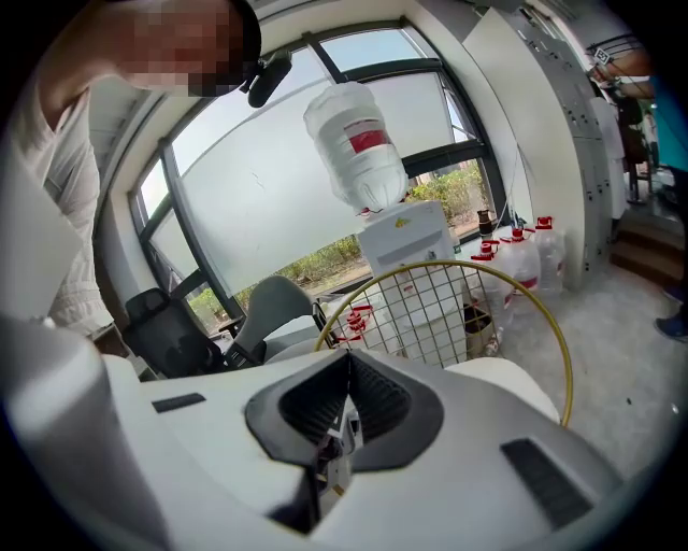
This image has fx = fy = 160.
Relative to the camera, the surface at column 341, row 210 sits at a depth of one thousand one hundred thirty millimetres.
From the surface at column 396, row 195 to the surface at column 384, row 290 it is three hundred forty-seven millimetres.
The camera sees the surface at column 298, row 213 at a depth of one thousand one hundred forty-two millimetres.
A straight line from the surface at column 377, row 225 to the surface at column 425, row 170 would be eight hundred eighty-seven millimetres long.
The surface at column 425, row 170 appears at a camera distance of nine hundred seventy-two millimetres.
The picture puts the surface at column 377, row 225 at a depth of four hundred eighty-one millimetres.
